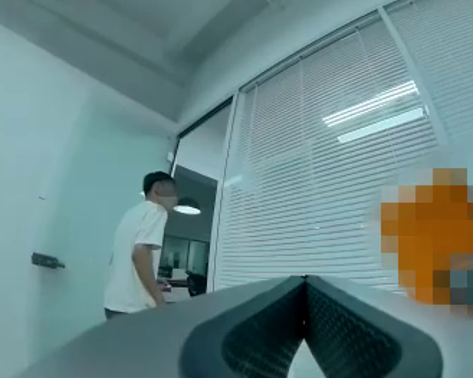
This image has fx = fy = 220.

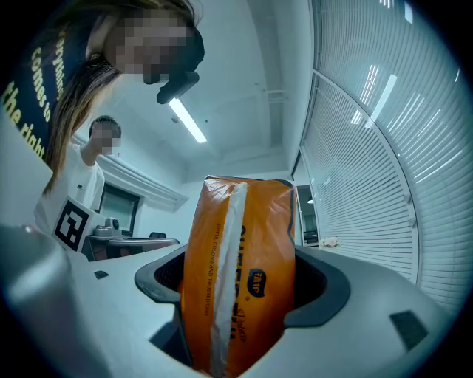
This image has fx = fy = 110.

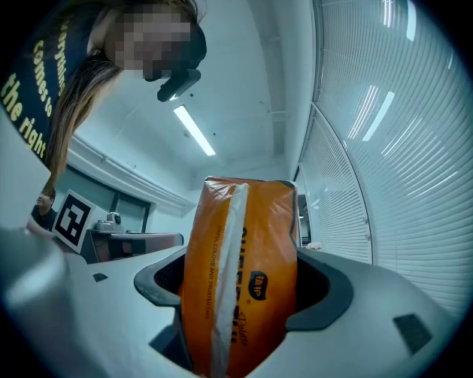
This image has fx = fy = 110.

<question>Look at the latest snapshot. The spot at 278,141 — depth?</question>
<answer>That's 2.83 meters.</answer>
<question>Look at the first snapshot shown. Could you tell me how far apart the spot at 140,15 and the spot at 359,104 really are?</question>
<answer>~2.63 meters</answer>
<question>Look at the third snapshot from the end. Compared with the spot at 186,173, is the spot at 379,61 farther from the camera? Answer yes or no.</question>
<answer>No.</answer>
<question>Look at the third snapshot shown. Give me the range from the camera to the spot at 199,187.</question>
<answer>About 3.56 meters from the camera.</answer>
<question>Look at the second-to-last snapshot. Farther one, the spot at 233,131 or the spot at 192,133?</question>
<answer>Farther: the spot at 233,131</answer>
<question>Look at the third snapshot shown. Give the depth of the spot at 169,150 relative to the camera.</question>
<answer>Roughly 2.87 meters from the viewpoint.</answer>
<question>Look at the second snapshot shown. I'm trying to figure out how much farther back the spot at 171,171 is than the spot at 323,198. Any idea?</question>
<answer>Around 1.88 meters, I think.</answer>
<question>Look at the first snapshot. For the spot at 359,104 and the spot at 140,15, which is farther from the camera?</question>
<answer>The spot at 140,15, by depth.</answer>
